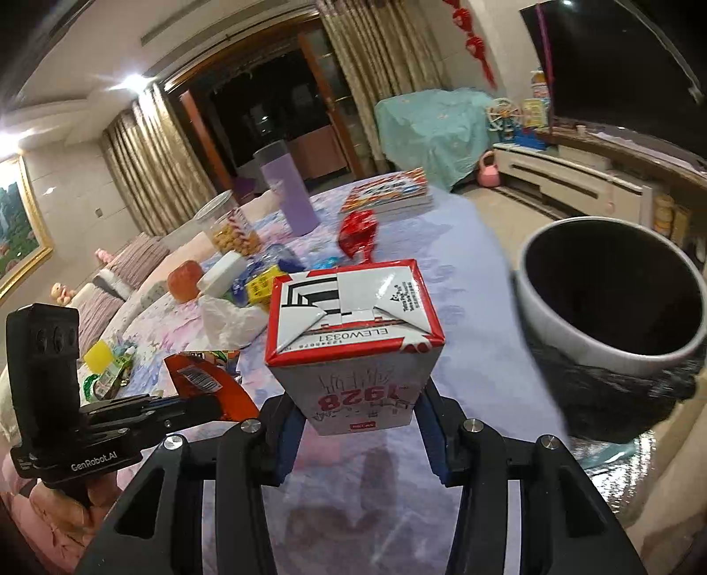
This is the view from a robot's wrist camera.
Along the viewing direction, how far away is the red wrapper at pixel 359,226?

32.4 cm

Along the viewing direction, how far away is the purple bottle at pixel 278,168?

44.9 cm

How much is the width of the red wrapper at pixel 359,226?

4.6 cm

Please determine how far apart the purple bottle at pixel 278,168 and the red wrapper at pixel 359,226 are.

25.2 cm

